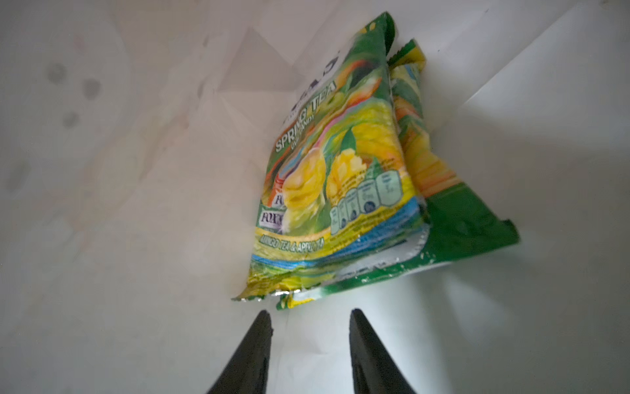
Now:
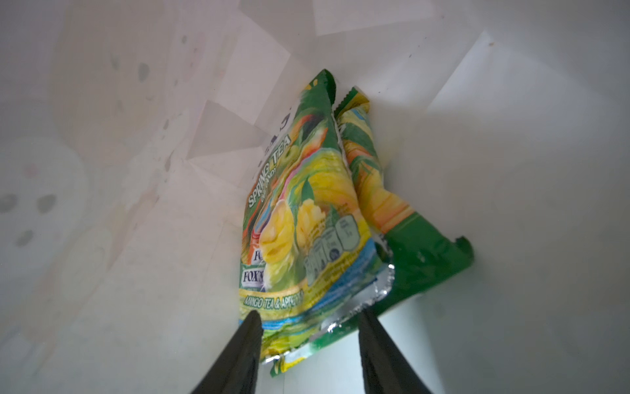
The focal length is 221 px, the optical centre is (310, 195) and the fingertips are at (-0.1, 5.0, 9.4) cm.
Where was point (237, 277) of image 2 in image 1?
[255, 216]
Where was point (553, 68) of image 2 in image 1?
out of view
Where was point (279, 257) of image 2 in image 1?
[302, 205]
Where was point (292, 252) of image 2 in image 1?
[318, 202]
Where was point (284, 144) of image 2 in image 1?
[328, 91]
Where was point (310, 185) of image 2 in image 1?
[353, 134]
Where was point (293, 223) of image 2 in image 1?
[324, 173]
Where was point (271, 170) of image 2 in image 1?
[308, 116]
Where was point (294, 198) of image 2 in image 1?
[331, 147]
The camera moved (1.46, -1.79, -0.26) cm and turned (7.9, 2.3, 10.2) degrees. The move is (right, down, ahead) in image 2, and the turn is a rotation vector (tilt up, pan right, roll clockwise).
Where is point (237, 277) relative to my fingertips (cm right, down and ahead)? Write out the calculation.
Same point in image 1: (255, 216)
Lens distortion: small, but non-square pixels can throw off triangulation
Estimated depth ≈ 19.7 cm
Right of the camera ≈ -6.5 cm
Down from the camera ≈ 6.8 cm
Offset = (right, down, depth) − fingertips = (-6.5, 6.8, 19.7) − (-0.1, 5.0, 9.4) = (-6.4, 1.8, 10.3) cm
Is that point where the fingertips would close? no
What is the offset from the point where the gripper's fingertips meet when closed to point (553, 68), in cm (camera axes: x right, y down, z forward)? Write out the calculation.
Same point in image 1: out of view, so can't triangulate
Estimated depth ≈ 9.8 cm
Right of the camera ≈ 10.9 cm
Down from the camera ≈ -5.3 cm
Offset = (right, down, depth) − fingertips = (10.9, -5.3, 9.8) − (-0.1, 5.0, 9.4) = (11.0, -10.3, 0.4) cm
Is that point where the fingertips would close? no
